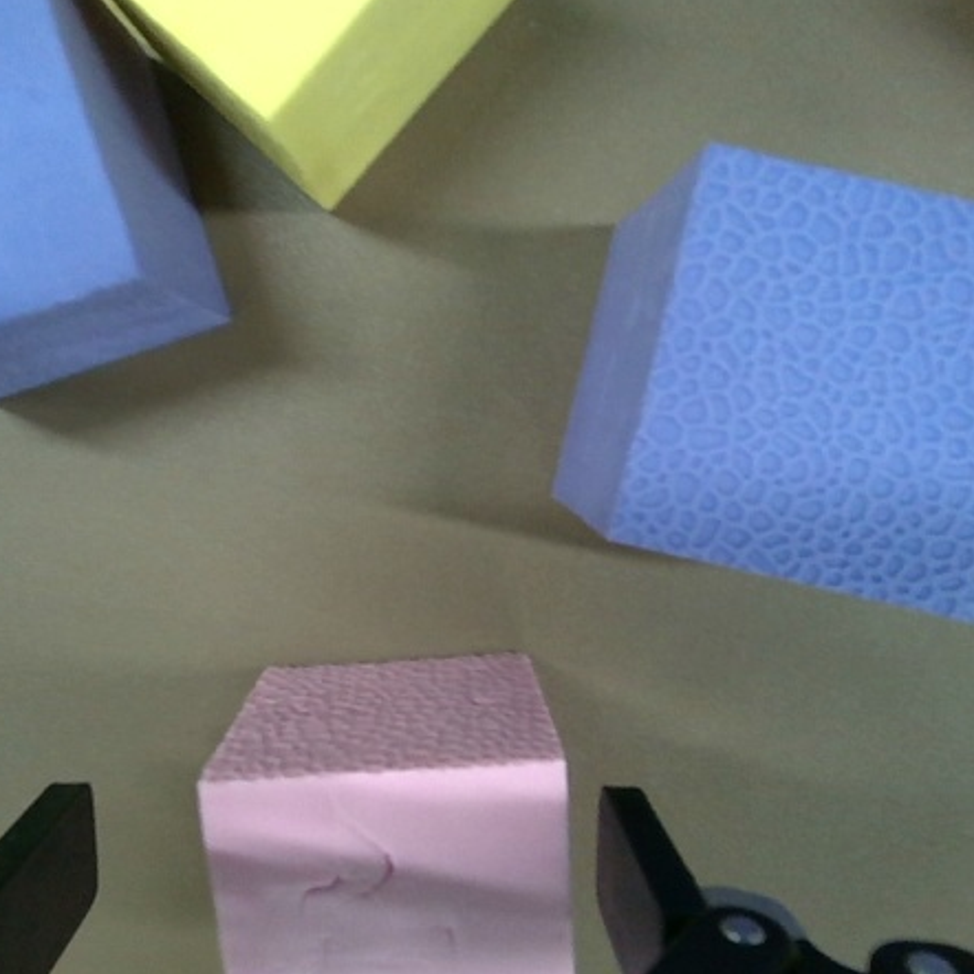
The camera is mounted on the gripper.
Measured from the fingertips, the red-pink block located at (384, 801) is 3 cm away.
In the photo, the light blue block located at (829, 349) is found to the right of the gripper.
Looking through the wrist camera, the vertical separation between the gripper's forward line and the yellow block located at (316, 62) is 13 cm up.
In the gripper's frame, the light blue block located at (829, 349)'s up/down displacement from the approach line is 9 cm up.
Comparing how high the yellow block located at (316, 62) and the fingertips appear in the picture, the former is higher.
